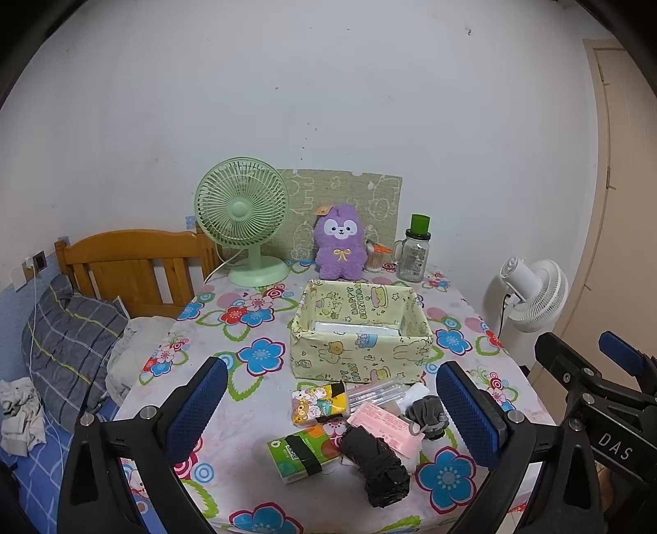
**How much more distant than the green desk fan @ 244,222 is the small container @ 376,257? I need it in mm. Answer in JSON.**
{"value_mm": 207}

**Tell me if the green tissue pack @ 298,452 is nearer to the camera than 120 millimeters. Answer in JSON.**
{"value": false}

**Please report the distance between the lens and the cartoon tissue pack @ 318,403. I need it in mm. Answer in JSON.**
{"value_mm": 295}

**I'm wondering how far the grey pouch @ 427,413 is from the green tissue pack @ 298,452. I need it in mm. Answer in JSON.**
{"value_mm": 164}

